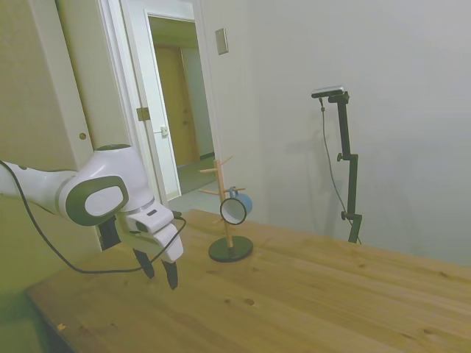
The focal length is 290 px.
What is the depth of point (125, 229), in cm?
61.6
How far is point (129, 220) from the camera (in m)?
0.597
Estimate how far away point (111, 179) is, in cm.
54.0
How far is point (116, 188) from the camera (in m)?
0.540
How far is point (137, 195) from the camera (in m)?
0.596
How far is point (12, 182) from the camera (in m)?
0.514
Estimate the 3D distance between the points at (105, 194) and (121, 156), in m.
0.083
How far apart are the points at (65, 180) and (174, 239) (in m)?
0.237
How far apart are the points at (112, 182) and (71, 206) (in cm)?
7.7
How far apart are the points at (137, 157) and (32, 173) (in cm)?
19.0
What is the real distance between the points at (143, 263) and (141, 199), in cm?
20.2
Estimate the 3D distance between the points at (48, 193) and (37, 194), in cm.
2.0
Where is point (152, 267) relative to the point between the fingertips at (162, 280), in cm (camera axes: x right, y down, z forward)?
-3.0, -2.5, 2.3
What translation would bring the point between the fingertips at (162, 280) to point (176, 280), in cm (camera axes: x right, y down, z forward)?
4.0, -1.1, -3.0
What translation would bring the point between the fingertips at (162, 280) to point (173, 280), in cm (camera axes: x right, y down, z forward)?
3.5, -1.4, -3.9
